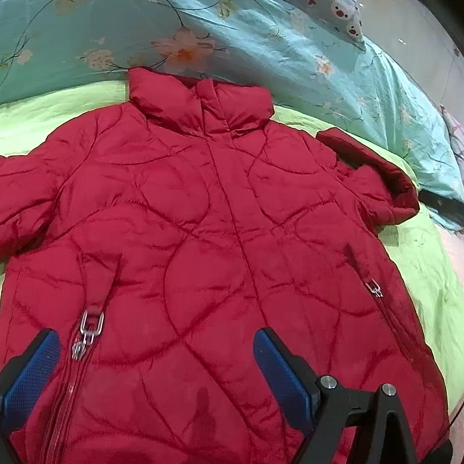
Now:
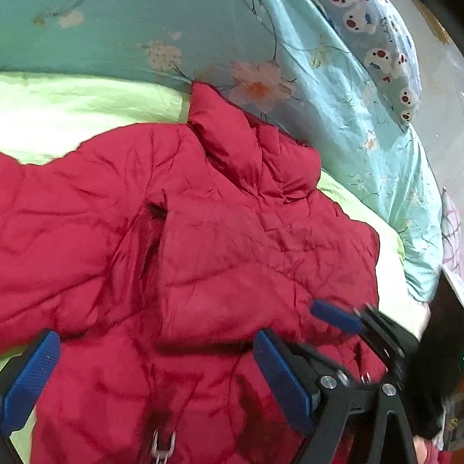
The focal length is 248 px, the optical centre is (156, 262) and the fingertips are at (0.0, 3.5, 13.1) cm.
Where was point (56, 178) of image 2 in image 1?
[27, 157]
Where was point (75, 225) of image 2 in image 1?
[33, 176]
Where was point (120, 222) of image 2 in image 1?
[67, 170]
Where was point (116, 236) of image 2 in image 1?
[62, 178]
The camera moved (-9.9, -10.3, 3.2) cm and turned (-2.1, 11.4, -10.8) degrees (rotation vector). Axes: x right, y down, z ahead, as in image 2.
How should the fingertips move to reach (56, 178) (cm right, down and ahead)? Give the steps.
Same point in image 1: (27, 157)
Lens distortion: too large to triangulate
Depth ≈ 18.5 cm
Right of the camera ≈ -8.3 cm
Down from the camera ≈ -6.9 cm
Offset = (right, down, depth) - fingertips = (-8.3, -6.9, 18.5) - (0.0, 3.5, 13.1) = (-8.3, -10.4, 5.4) cm
Between the fingers? no
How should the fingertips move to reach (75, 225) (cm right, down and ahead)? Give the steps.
Same point in image 1: (33, 176)
Lens distortion: too large to triangulate
Depth ≈ 16.6 cm
Right of the camera ≈ -5.7 cm
Down from the camera ≈ -2.6 cm
Offset = (right, down, depth) - fingertips = (-5.7, -2.6, 16.6) - (0.0, 3.5, 13.1) = (-5.7, -6.1, 3.5) cm
Between the fingers? no
